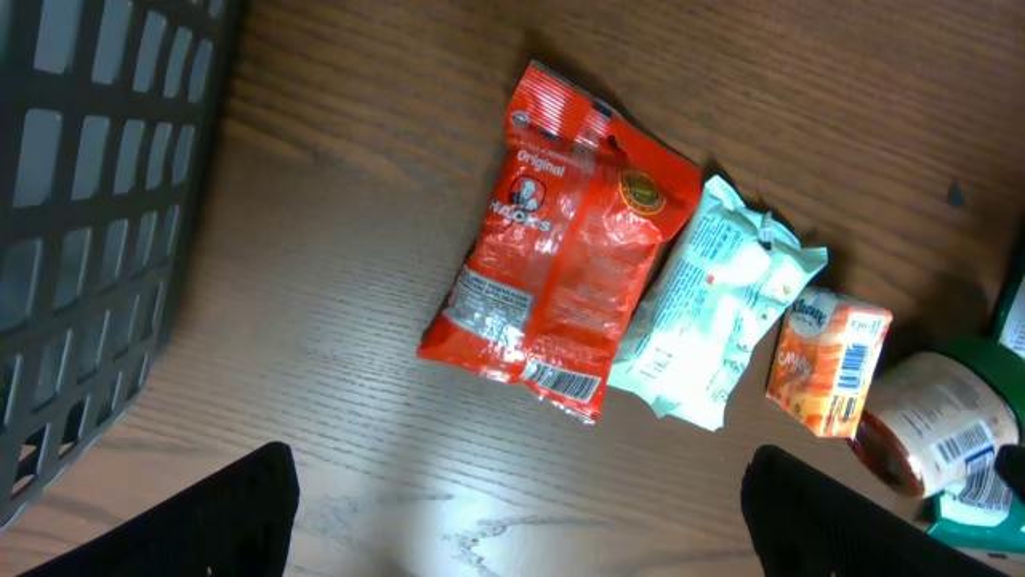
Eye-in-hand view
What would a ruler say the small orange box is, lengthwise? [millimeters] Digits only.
73
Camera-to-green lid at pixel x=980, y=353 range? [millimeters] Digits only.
289
